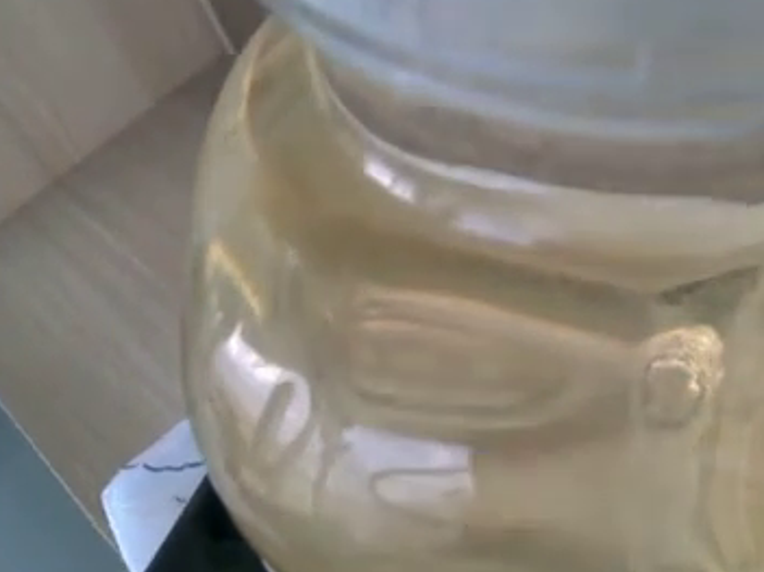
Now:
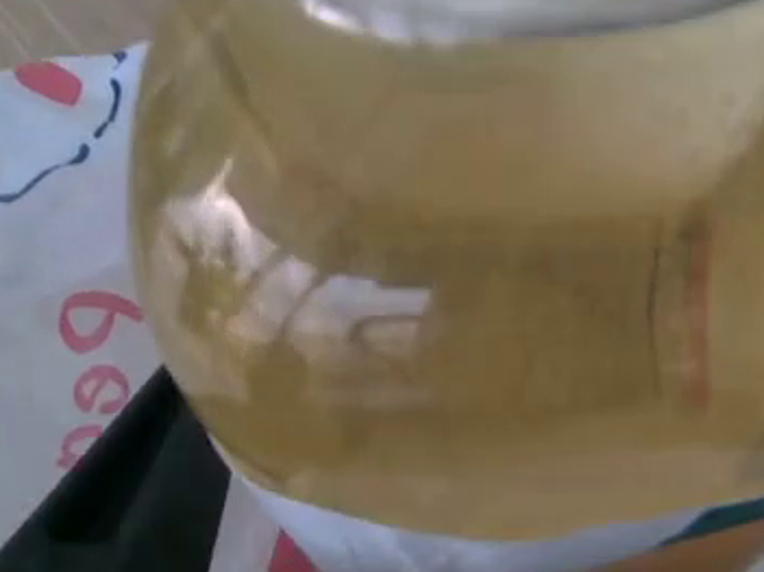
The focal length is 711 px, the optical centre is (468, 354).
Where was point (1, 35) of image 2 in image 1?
[96, 290]
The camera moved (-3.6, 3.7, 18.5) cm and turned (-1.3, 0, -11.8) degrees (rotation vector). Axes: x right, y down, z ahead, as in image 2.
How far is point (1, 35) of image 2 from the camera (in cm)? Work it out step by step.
Match in image 1: (96, 290)
Lens distortion: small
With the camera's turn undone = (96, 290) rotated by (1.3, 0, 11.8) degrees = (117, 199)
Disparity in y = 199 - 35 = 164 px
Pixels from centre = 199 - 354 = -155 px
Depth = (focal length * move down - pixels from centre * move ahead) / disparity = (711 * 3.7 - (-155) * 18.5) / 164 = (2630.7 - (-2867.5)) / 164 = 5498.2 / 164 = 33.5 cm
